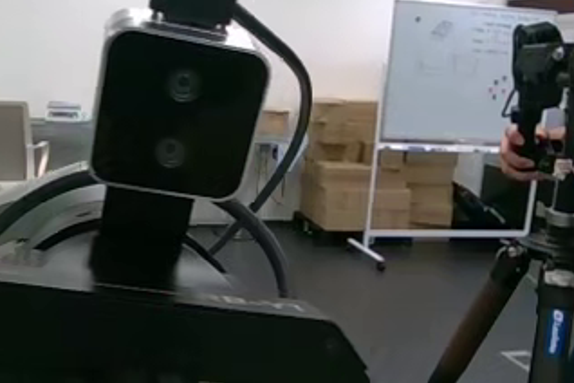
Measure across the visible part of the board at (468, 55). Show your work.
Physical span ≈ 92.0 cm
Edge pixels: (462, 141), (473, 4)
Span in the image = √((473 - 462)² + (141 - 4)²) = 137 px
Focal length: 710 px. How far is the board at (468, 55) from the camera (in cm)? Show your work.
Distance = focal length × physical span / span in the image = 710 × 92.0 / 137 = 476.8 cm
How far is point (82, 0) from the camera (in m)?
4.968
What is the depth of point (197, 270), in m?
0.214
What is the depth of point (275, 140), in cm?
524.4
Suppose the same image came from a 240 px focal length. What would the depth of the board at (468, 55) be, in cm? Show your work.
Distance = focal length × physical span / span in the image = 240 × 92.0 / 137 = 161.2 cm
